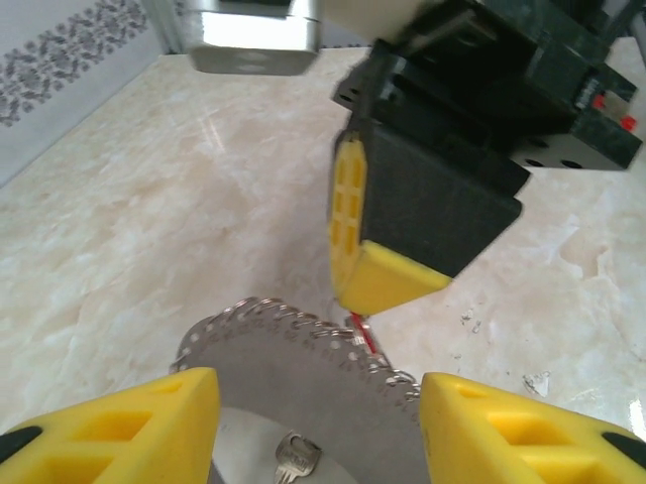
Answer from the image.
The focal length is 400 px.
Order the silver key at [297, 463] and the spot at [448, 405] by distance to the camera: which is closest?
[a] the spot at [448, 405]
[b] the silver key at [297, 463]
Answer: [a] the spot at [448, 405]
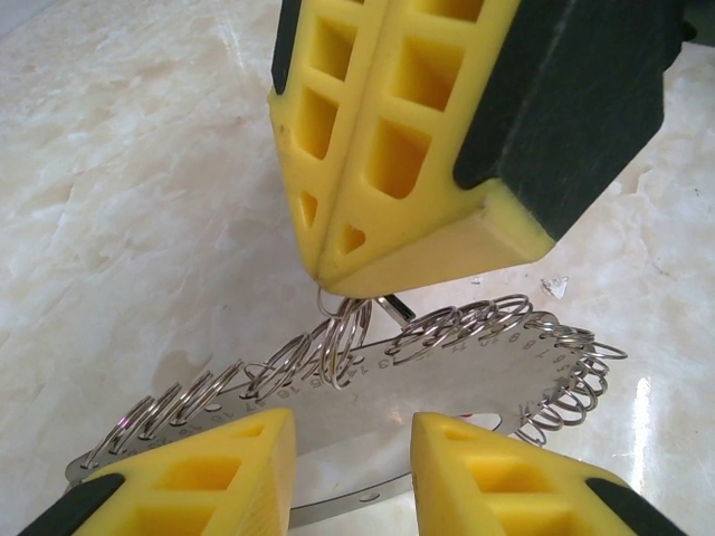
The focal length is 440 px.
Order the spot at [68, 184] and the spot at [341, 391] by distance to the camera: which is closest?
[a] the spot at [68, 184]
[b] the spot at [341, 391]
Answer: [b] the spot at [341, 391]
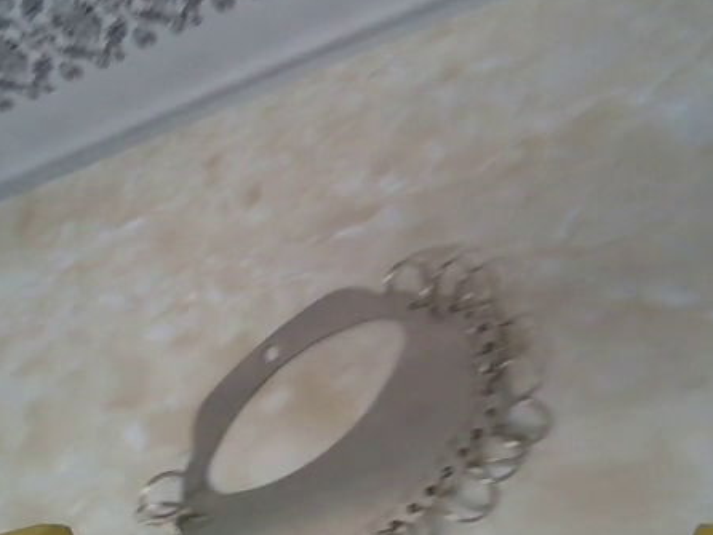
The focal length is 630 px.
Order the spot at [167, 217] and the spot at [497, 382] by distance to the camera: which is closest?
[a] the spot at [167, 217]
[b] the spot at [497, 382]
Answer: [b] the spot at [497, 382]
